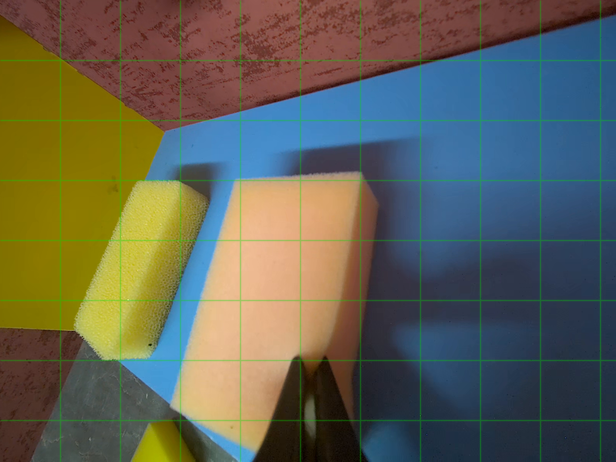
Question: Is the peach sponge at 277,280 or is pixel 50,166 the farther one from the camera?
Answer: Probably pixel 50,166.

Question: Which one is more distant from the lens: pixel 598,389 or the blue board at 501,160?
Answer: It's the blue board at 501,160.

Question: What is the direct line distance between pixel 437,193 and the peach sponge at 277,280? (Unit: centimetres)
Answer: My estimate is 7.7 cm.

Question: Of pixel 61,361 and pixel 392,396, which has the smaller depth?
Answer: Looks like pixel 392,396.

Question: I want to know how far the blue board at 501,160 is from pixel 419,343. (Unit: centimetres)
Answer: It comes to 7.6 cm.

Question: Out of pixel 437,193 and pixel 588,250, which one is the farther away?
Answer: Farther: pixel 437,193

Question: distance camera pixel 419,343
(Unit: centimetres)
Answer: It's roughly 10.0 cm from the lens.

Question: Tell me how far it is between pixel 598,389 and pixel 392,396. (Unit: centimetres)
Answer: Straight line: 5.8 cm.

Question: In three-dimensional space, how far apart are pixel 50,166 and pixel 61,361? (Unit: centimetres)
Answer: It comes to 53.8 cm.

